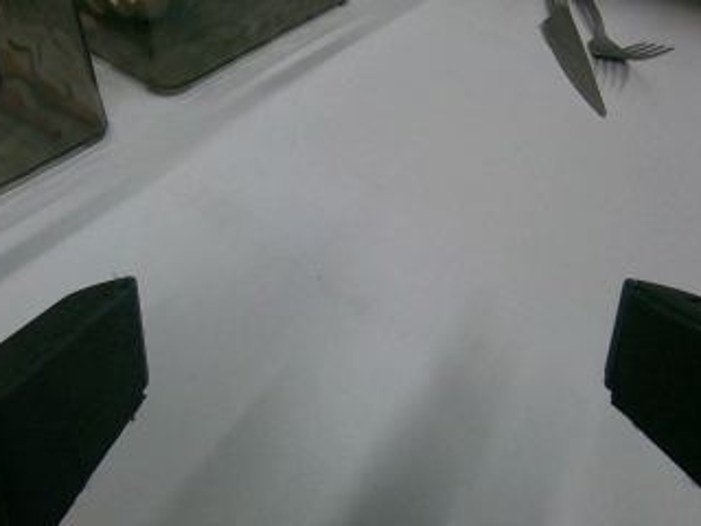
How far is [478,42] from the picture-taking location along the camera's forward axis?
27.9cm

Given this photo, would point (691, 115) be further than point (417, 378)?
Yes

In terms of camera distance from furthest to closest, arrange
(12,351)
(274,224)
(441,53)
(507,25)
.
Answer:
(507,25)
(441,53)
(274,224)
(12,351)

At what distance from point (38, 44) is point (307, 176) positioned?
97mm

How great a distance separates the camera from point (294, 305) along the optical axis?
5.97 inches

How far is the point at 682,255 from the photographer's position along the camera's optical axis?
19.6 centimetres

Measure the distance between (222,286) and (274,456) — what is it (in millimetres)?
56

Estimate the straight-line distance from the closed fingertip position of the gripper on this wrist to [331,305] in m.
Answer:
0.042

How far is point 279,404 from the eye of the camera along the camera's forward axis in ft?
0.432

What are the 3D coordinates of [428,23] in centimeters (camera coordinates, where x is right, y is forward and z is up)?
(4.6, 28.4, 14.3)

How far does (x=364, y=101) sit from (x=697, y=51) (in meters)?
0.250

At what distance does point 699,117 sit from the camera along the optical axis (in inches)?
10.50

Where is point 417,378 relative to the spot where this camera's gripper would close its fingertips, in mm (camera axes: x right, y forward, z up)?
(15, 30, -27)

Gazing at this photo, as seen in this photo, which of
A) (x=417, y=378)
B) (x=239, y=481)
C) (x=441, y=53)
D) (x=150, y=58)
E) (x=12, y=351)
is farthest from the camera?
(x=441, y=53)

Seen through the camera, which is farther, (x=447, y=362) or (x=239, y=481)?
(x=447, y=362)

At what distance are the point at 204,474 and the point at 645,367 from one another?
100 millimetres

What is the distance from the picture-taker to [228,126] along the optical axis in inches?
7.83

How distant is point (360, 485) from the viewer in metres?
0.122

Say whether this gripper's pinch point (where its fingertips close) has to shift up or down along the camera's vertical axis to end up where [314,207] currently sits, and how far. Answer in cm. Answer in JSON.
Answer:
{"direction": "up", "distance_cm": 2.8}

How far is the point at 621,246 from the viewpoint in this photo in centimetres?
19.3

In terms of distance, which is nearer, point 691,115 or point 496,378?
point 496,378

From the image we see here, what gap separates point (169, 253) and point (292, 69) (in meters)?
0.123

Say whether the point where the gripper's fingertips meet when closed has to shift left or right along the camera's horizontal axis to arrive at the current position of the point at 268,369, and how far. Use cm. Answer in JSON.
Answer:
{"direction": "left", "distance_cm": 2.9}

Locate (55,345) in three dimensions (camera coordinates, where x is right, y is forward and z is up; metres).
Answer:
(-0.039, 0.062, -0.011)

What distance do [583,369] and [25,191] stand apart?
19.8 centimetres

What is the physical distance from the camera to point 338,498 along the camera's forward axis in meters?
0.120

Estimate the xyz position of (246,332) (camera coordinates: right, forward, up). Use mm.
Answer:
(-32, 143, -21)
